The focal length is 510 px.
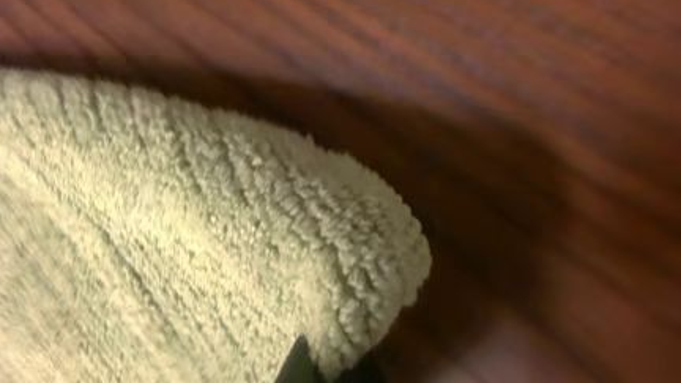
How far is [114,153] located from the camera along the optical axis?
0.429 feet

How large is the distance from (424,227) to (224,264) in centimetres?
4.7

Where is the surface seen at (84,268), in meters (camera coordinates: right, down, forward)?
(-0.074, 0.022, 0.146)

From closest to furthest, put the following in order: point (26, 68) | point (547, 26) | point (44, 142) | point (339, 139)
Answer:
point (547, 26)
point (339, 139)
point (44, 142)
point (26, 68)

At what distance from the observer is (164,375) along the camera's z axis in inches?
5.43

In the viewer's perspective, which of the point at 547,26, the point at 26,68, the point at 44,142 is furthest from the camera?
the point at 26,68

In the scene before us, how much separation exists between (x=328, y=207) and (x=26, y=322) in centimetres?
12.0

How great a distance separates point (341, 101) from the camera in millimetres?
116

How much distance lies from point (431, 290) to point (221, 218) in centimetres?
5.0

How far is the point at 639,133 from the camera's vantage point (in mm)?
92

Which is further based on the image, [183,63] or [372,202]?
[183,63]

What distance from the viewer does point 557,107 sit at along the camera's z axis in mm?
97

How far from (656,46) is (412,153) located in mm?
48

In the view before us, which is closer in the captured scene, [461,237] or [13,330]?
[461,237]

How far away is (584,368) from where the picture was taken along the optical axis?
0.103 meters

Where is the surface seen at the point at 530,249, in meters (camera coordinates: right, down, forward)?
(0.038, 0.012, 0.103)

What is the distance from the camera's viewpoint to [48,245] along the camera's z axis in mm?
152

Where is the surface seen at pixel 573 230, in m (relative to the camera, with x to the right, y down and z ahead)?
(0.045, 0.008, 0.100)

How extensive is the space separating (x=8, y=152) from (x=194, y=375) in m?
0.089

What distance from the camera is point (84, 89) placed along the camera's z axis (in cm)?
14.1

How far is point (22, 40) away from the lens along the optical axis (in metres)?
0.162

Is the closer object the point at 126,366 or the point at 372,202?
the point at 372,202

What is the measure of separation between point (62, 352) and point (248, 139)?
0.320 ft
